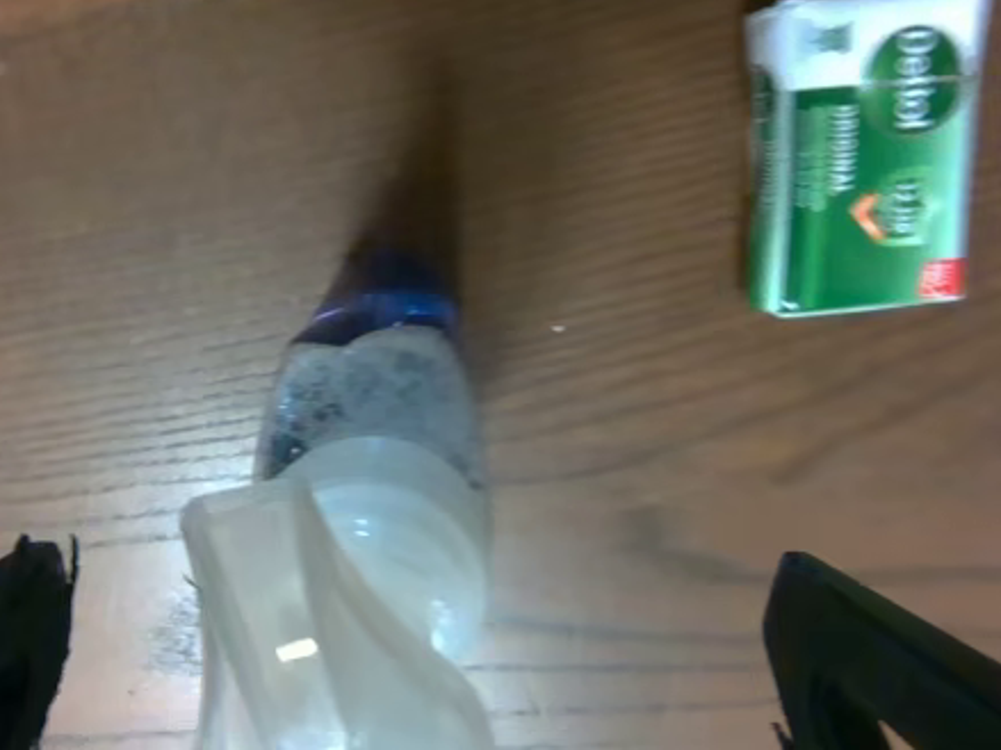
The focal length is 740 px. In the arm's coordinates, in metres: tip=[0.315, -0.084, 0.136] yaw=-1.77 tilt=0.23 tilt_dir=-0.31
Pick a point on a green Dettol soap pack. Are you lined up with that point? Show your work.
Green Dettol soap pack: at (865, 51)
Where the gripper would land: (413, 607)
Gap right in the image ≈ 0.119 m
Gap up in the image ≈ 0.088 m
Image right, in the arm's axes = (cos(yaw), sin(yaw)) = (cos(-1.77), sin(-1.77)) = (-0.198, -0.980)
Image up, in the arm's axes = (-sin(yaw), cos(yaw)) = (0.980, -0.198)
Move = gap right × image right + gap up × image up = 0.119 × (-0.198, -0.980) + 0.088 × (0.980, -0.198) = (0.063, -0.134) m
Goal = tip + move = (0.315, -0.084) + (0.063, -0.134) = (0.378, -0.218) m
Length of the move = √(0.063² + (-0.134)²) = 0.148 m
Lined up (within 0.02 m)? 0.148 ≥ 0.02, so no
